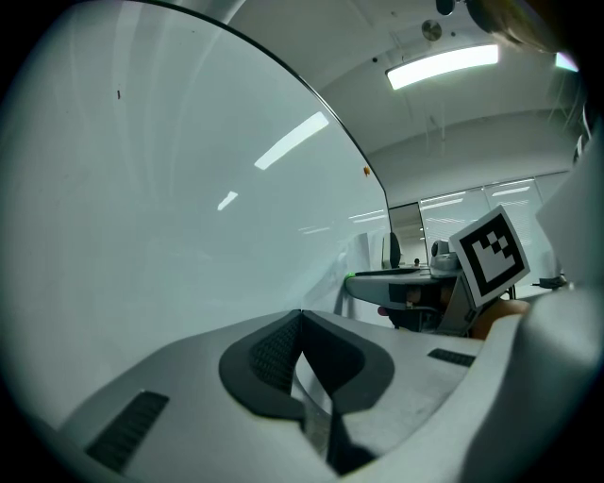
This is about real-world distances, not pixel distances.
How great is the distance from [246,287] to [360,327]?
7.6 cm

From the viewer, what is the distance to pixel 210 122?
0.256 feet

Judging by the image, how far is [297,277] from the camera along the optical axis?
12.6cm

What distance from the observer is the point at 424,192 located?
1880 mm

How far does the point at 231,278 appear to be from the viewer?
8.3 centimetres

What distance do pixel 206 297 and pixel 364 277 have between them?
6.48 inches

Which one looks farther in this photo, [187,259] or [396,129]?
[396,129]

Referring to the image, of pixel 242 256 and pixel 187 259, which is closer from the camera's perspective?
pixel 187 259

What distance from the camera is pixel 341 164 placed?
244 millimetres

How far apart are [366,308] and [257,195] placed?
268mm

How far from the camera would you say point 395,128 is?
1.770m

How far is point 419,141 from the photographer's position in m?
1.822

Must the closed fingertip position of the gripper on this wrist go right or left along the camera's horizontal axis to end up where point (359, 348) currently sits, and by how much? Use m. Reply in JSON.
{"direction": "right", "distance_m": 0.019}

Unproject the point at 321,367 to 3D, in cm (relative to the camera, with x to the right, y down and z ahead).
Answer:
(1.3, 8.5, 7.7)

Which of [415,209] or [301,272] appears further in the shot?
[415,209]

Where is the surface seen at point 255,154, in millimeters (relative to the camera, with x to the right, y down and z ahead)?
(-39, -74, 107)

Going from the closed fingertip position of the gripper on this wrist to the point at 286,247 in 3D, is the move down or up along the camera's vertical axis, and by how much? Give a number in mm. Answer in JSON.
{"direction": "up", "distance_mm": 48}

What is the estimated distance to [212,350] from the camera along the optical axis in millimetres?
50

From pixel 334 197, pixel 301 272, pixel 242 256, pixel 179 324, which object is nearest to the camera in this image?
pixel 179 324

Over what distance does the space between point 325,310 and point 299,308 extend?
43 mm

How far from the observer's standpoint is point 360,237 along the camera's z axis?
260 mm

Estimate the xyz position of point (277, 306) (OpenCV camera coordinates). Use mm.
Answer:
(-19, 51, 106)

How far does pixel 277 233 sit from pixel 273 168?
6.1 centimetres

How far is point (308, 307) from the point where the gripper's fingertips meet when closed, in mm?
22

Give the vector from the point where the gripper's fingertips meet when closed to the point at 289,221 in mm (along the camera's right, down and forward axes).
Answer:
(-19, -72, 17)

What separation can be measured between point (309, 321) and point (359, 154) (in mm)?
460

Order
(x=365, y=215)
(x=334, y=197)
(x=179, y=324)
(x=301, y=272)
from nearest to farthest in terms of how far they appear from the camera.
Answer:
(x=179, y=324), (x=301, y=272), (x=334, y=197), (x=365, y=215)
